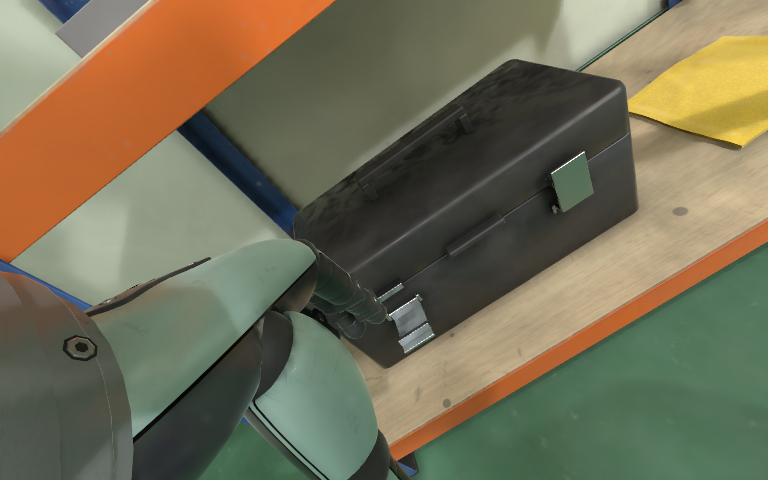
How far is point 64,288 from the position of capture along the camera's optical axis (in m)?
0.676

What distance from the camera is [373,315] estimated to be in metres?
0.202

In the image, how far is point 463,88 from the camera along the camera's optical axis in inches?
26.16

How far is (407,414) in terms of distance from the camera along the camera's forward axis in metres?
0.420

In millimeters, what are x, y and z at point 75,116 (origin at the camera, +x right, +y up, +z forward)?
(-141, 57, 157)

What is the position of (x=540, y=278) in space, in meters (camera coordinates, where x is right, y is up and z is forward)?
(0.202, -0.050, 0.443)

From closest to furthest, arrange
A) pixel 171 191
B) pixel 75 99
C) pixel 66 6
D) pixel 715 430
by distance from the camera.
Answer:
pixel 75 99 → pixel 715 430 → pixel 66 6 → pixel 171 191

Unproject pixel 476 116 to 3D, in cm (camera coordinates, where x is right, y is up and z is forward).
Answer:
(11.6, 15.5, 43.1)

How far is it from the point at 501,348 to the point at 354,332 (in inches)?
10.42

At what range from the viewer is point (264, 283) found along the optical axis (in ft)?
0.300

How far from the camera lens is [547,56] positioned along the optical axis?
0.673 metres

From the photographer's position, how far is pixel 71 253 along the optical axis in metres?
0.643

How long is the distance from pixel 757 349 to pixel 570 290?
191 mm

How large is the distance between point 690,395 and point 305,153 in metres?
0.651

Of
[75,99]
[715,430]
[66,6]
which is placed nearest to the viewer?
[75,99]

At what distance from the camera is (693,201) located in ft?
1.322

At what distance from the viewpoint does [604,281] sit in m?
0.398

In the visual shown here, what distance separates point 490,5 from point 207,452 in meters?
0.731

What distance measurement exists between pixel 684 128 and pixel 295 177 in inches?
24.42

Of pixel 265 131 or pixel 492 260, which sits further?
pixel 265 131

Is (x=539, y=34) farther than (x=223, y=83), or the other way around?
(x=539, y=34)

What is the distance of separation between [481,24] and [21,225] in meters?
0.678

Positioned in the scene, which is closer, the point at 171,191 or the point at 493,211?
the point at 493,211
